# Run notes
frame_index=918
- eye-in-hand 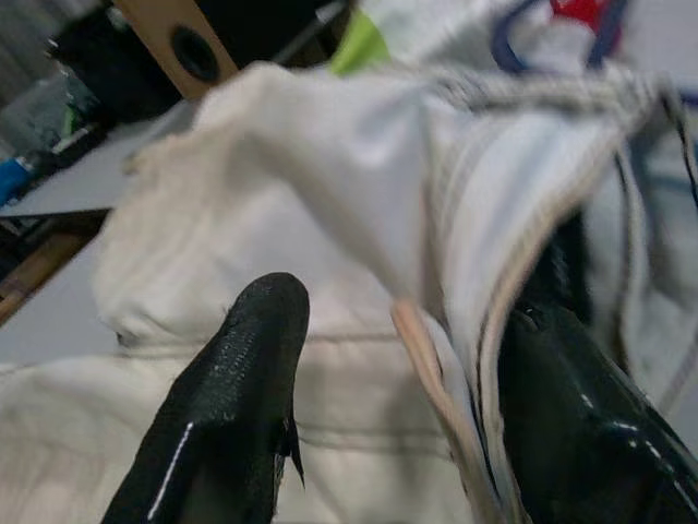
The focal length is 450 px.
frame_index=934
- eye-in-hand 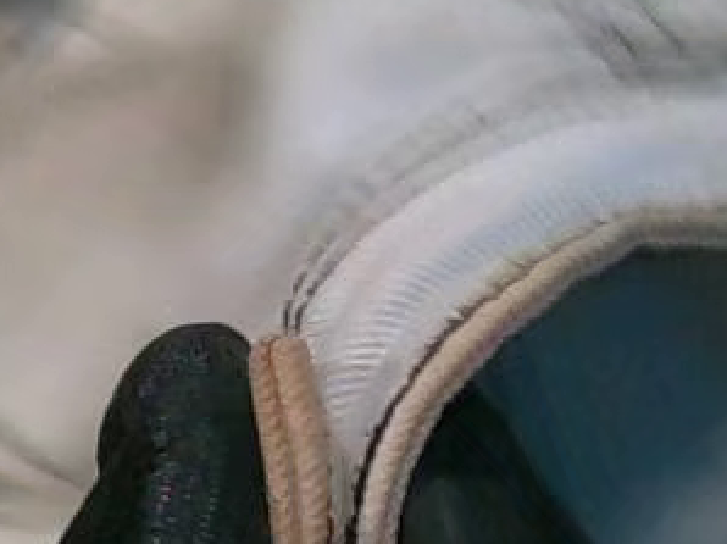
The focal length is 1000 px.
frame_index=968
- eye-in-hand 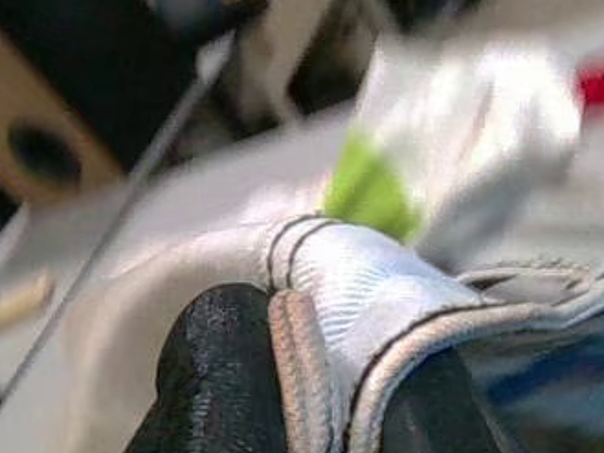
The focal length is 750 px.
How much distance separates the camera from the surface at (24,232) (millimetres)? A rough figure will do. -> 992 mm
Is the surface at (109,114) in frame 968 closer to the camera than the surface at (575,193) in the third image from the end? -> nope
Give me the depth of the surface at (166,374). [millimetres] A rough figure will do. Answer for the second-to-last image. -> 73 mm
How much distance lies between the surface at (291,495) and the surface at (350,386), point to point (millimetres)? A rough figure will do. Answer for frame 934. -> 11 mm
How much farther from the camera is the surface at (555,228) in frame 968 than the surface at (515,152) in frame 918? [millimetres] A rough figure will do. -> 328 mm
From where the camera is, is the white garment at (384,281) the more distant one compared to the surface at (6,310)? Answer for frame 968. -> nope
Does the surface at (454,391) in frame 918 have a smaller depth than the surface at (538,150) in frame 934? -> yep
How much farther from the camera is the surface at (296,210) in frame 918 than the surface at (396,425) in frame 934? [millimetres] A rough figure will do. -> 74 mm
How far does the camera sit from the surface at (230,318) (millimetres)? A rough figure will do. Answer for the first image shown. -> 79 mm
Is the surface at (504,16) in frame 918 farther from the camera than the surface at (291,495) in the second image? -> yep
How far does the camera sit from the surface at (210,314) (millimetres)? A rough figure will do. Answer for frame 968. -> 78 mm
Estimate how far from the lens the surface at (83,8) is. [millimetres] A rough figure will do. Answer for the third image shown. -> 908 mm
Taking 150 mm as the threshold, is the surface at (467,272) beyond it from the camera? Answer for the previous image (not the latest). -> nope
